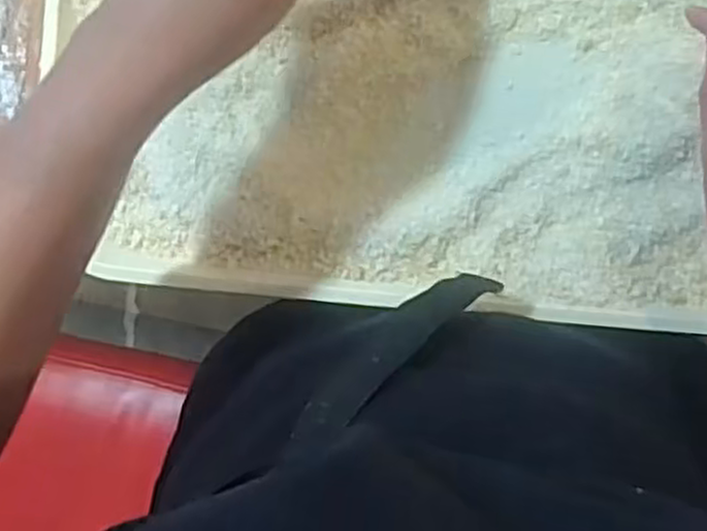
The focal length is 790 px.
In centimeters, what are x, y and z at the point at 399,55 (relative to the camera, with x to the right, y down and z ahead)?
(2.5, -11.2, 40.6)

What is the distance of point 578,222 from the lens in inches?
16.22

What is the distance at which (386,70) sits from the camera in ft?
1.333

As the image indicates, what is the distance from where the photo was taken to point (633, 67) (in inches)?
15.45

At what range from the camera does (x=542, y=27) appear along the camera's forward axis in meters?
0.400

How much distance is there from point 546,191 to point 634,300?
0.072 metres

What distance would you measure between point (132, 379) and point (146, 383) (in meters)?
0.014

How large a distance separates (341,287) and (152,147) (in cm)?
12.6

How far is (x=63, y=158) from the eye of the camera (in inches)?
10.92

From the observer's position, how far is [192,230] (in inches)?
17.06

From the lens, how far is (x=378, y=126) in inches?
16.42

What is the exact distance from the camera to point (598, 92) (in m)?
0.400

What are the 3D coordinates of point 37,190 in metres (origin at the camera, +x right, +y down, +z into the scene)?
(-0.109, -0.027, 0.279)

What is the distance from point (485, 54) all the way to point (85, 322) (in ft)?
3.297

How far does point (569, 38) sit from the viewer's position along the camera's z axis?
40.0 cm

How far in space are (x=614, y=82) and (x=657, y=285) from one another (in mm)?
109

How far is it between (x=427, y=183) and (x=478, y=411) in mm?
160

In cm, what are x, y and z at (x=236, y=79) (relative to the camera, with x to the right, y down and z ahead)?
(-6.0, -9.9, 40.7)
